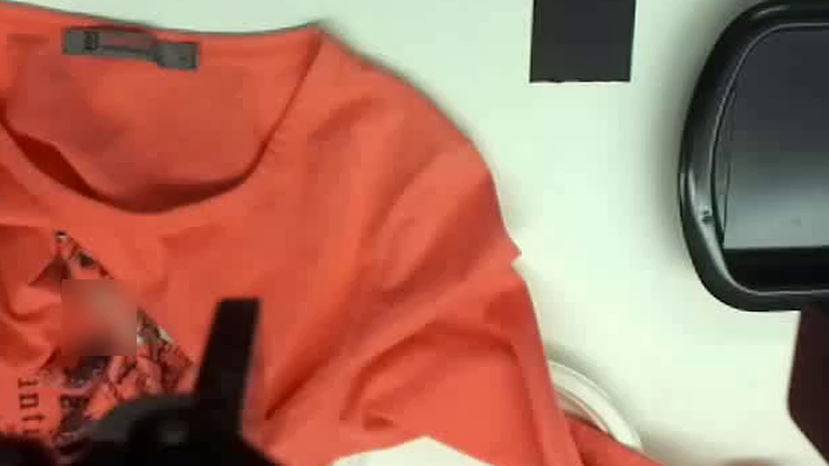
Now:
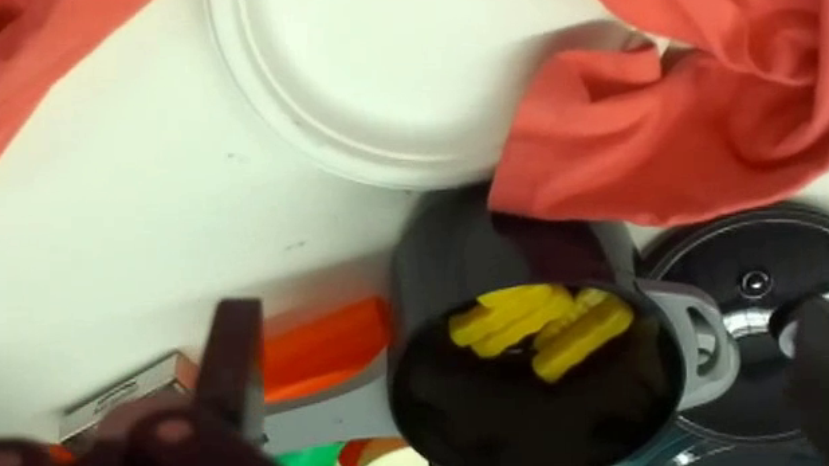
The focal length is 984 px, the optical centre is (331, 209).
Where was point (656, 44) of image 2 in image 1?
out of view
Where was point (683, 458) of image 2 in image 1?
out of view
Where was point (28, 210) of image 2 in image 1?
out of view
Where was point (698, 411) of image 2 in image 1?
out of view
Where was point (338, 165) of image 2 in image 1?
out of view
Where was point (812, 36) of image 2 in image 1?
out of view
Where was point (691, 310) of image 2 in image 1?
out of view
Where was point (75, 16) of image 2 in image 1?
out of view
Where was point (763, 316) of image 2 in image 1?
out of view
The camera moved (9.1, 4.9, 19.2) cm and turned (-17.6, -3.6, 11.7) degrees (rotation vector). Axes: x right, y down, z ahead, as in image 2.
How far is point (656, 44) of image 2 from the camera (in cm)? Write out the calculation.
In image 1: out of view, so can't triangulate
Depth ≈ 36.4 cm
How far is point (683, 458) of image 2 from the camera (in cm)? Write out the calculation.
In image 1: out of view, so can't triangulate
Depth ≈ 48.9 cm
